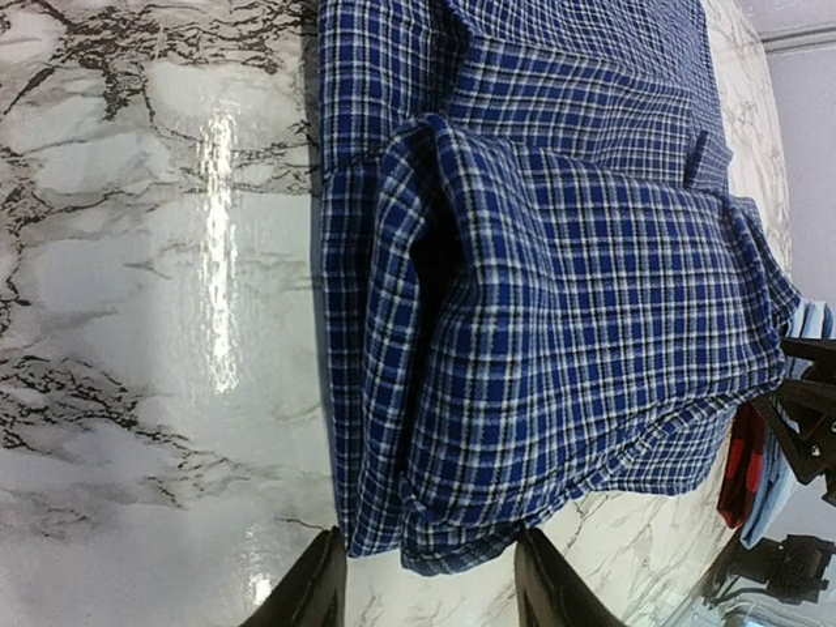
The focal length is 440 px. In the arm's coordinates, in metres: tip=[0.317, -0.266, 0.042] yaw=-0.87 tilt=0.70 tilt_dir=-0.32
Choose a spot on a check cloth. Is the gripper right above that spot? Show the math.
Check cloth: pixel (558, 303)
Spot straight below the gripper: (430, 551)
Gap right in the image ≈ 0.031 m
Gap up in the image ≈ 0.057 m
Image right, in the arm's axes = (cos(yaw), sin(yaw)) = (cos(-0.87), sin(-0.87)) = (0.645, -0.764)
Image up, in the arm's axes = (-sin(yaw), cos(yaw)) = (0.764, 0.645)
Move = gap right × image right + gap up × image up = 0.031 × (0.645, -0.764) + 0.057 × (0.764, 0.645) = (0.064, 0.013) m
Goal = tip + move = (0.317, -0.266) + (0.064, 0.013) = (0.381, -0.253) m
Length of the move = √(0.064² + 0.013²) = 0.065 m
Lined up (within 0.02 m)? 0.065 ≥ 0.02, so no
